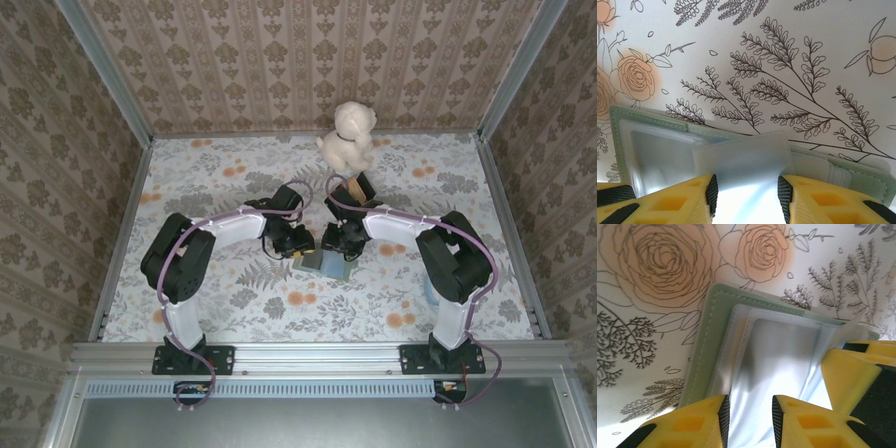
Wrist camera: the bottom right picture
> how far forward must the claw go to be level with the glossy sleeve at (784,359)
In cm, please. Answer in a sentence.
Projected onto the approach axis, the distance from the fingertips to the glossy sleeve at (784,359) comes to 2.0 centimeters.
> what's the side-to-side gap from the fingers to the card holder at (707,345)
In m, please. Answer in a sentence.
Measured sideways from the fingers, the position of the card holder at (707,345) is 0.021 meters to the left.
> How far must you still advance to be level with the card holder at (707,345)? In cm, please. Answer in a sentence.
The axial distance from the jaws to the card holder at (707,345) is 0.6 centimeters.
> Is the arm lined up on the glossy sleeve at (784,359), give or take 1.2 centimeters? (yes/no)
No.
